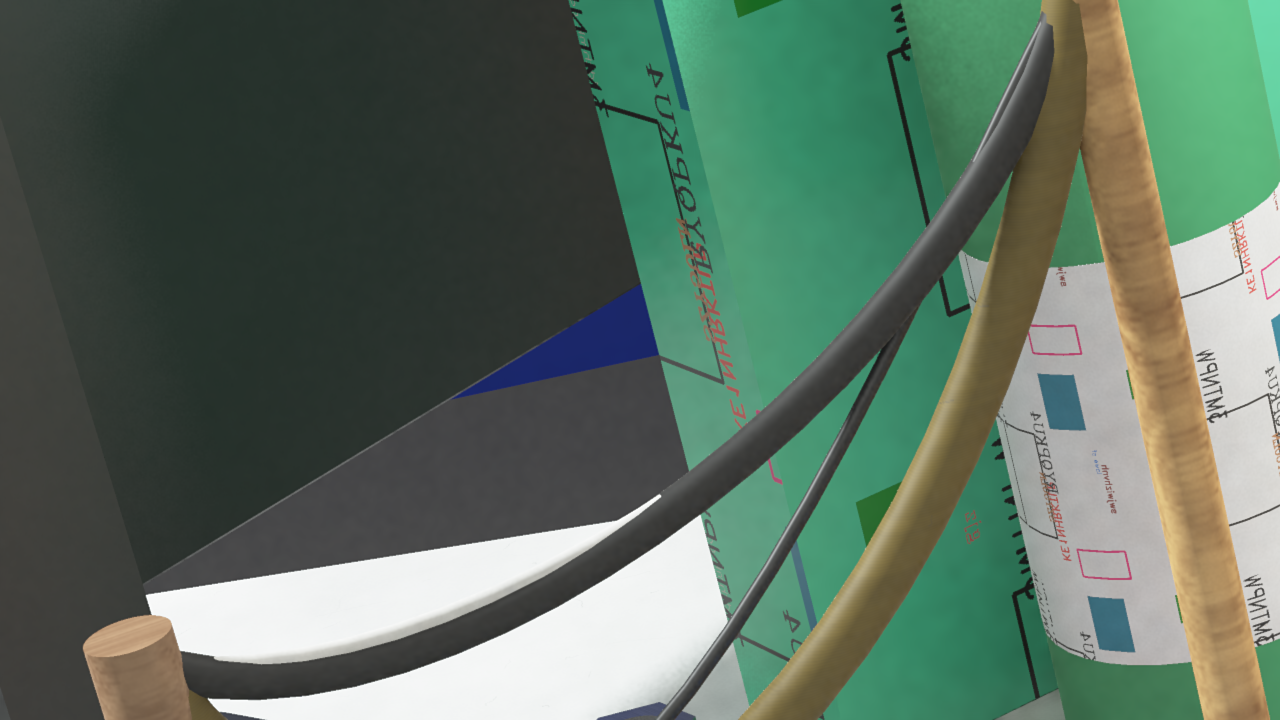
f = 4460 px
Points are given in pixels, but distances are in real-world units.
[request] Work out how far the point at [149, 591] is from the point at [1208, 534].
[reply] Around 2.55 meters.
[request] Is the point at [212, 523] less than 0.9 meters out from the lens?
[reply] Nope
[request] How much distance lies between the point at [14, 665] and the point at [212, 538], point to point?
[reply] 0.10 meters
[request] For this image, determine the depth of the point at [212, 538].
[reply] Close to 1.29 meters.
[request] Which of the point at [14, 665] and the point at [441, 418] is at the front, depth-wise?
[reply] Pretty sure it's the point at [14, 665].
